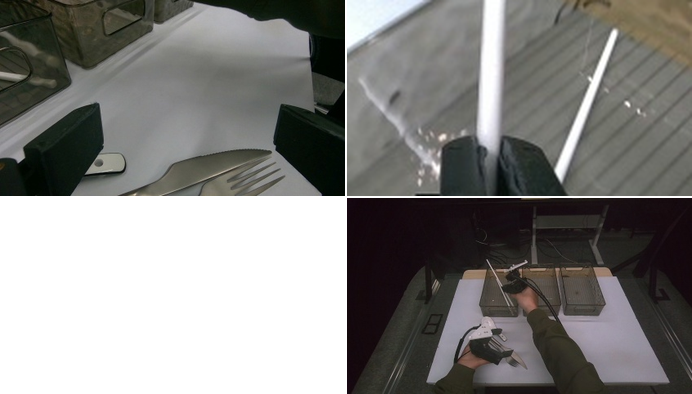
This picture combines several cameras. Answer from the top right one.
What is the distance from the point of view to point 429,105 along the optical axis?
232mm

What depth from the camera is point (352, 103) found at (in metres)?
0.188

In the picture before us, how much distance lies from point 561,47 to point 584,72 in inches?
0.93

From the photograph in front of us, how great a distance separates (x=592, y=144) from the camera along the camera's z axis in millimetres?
233

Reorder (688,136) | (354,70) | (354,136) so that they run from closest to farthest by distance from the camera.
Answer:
(354,70) < (354,136) < (688,136)

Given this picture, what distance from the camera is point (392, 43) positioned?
18.8 centimetres

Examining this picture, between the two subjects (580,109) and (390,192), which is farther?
(580,109)

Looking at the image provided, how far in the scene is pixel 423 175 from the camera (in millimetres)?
217

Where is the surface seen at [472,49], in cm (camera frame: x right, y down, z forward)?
(-2.7, -2.7, 23.5)

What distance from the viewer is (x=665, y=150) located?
23.2cm

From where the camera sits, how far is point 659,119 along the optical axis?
0.801ft

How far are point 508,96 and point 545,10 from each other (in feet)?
0.200

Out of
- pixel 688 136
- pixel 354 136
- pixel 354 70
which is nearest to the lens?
pixel 354 70

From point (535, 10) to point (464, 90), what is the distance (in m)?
0.065

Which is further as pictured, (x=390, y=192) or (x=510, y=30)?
(x=510, y=30)

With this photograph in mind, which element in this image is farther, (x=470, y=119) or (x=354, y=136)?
(x=470, y=119)

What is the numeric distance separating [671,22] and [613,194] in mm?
118

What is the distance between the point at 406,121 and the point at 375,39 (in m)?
0.059

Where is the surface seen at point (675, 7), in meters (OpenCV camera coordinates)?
(0.089, -0.052, 0.271)

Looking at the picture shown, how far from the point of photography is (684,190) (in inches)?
8.60

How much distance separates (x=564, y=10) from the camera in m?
0.289

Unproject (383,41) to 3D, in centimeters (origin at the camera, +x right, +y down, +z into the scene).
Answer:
(-6.1, -2.5, 18.3)
